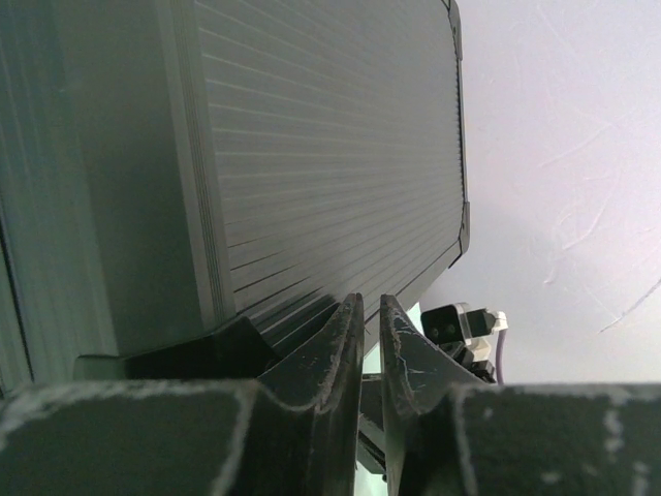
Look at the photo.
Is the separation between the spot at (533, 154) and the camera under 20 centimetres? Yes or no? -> no
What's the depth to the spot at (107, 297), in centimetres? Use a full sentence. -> The spot at (107, 297) sits 7.9 centimetres from the camera.
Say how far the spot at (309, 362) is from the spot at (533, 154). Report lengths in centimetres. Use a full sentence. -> The estimated distance from the spot at (533, 154) to the spot at (309, 362) is 46.7 centimetres.
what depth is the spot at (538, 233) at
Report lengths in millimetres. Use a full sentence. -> The range from the camera to the spot at (538, 233) is 519 millimetres.
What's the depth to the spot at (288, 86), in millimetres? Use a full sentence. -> Relative to the camera, the spot at (288, 86) sits at a depth of 121 millimetres.
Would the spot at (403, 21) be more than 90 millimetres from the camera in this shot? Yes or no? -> yes
